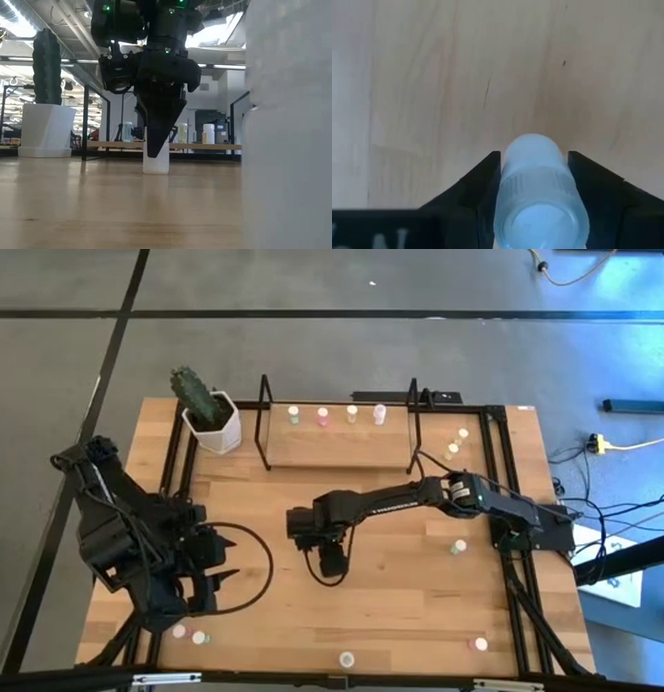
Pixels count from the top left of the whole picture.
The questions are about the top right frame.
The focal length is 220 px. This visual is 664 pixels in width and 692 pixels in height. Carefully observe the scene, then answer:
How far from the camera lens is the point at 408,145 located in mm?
142

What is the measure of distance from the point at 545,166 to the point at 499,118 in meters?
0.051

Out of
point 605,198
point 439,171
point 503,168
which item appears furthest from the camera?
point 439,171

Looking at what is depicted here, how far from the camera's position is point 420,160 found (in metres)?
0.143

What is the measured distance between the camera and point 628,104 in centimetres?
11.6

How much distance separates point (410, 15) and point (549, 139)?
0.331ft

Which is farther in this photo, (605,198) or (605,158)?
(605,158)

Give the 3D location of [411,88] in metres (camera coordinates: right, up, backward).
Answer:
(-0.050, 0.021, -0.133)

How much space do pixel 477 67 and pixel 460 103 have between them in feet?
0.075

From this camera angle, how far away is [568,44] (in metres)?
0.114

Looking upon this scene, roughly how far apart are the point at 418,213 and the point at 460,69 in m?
0.100

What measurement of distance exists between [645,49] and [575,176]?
0.076 metres

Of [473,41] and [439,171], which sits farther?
[439,171]

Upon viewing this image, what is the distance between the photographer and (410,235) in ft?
0.119

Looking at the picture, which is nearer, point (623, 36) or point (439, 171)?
point (623, 36)

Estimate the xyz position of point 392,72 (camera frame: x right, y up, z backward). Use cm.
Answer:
(-6.0, 3.0, -13.2)

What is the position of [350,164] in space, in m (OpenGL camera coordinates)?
(-0.095, -0.026, -0.151)

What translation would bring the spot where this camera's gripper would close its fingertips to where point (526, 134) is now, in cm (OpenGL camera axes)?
(-0.2, 1.2, -2.0)

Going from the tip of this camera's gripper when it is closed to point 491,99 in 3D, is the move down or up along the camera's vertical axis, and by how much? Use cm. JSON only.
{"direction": "up", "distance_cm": 3.1}

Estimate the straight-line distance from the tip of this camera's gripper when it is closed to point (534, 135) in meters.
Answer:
0.020

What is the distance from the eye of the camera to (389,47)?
0.129 metres

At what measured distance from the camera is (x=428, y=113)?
0.135m

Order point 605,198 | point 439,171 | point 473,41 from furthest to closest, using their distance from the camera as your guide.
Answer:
point 439,171 > point 473,41 > point 605,198

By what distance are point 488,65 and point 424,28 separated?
4.0 centimetres

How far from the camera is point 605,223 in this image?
69mm

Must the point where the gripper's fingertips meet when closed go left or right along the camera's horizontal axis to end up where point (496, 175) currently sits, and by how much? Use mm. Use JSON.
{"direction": "left", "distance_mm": 19}

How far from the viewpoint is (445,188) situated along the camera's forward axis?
14.5 centimetres
